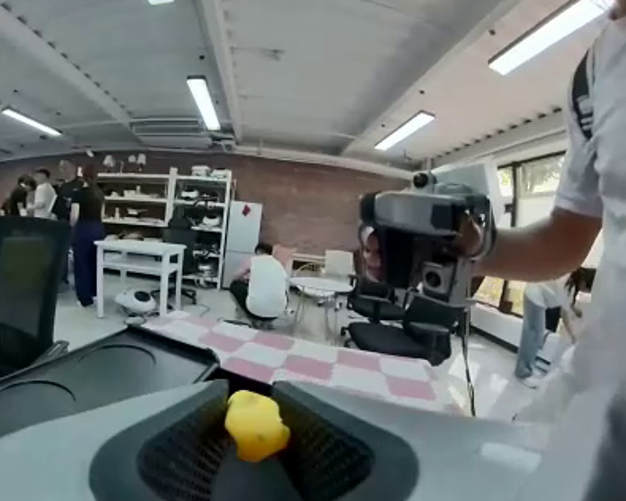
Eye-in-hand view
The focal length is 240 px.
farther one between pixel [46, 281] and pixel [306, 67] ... pixel [306, 67]
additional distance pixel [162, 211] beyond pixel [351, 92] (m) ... 0.89
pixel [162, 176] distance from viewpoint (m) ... 3.56
